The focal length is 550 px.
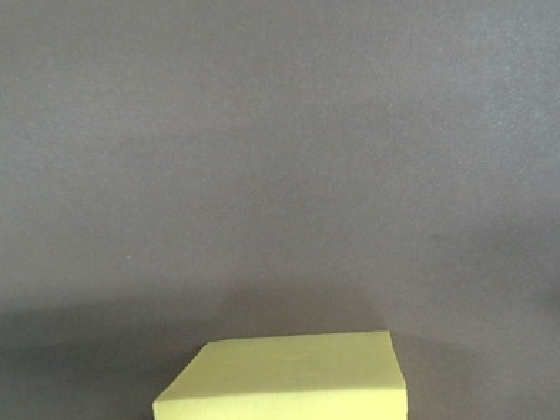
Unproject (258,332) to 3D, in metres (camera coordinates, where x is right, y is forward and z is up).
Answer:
(-0.007, 0.189, -0.042)

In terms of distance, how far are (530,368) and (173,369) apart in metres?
0.124

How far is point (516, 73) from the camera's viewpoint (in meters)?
0.177

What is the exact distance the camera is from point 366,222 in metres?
0.184

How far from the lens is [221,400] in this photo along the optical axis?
0.423 feet

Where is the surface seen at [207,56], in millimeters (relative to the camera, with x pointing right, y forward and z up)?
(-24, 191, 51)

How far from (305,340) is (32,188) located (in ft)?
0.355

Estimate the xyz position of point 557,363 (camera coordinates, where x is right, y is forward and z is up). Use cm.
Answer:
(9.5, 17.7, -5.2)

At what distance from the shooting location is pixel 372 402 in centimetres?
12.5

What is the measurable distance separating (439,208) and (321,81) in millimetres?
58

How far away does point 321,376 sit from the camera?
13.8 centimetres

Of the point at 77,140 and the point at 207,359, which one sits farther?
the point at 77,140

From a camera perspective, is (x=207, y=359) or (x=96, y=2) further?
(x=96, y=2)

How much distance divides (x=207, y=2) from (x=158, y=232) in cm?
7.9

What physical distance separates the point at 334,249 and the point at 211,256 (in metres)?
0.042

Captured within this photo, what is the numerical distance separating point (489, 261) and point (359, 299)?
0.046 m

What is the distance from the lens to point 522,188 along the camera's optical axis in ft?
0.583

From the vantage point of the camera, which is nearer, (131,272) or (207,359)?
(207,359)

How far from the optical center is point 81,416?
198 mm

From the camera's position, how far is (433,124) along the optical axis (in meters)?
0.181

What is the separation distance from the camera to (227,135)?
19.0 cm
